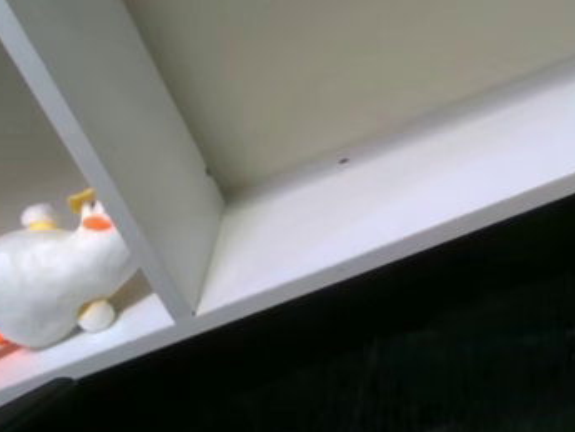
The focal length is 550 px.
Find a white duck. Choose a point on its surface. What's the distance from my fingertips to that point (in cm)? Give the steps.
Where the fingertips would meet: at (348, 393), depth ≈ 9.9 cm
White duck: at (52, 271), depth ≈ 34.0 cm
Forward = object depth - fingertip depth = 34.0 - 9.9 = 24.1 cm
Right of the fingertips ≈ -18.4 cm
Down from the fingertips ≈ -0.2 cm
Distance = √(forward² + right² + down²) = √(24.1² + (-18.4)² + (-0.2)²) = 30.3 cm
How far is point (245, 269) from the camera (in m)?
0.348
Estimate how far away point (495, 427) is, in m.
0.290
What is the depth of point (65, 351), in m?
0.342
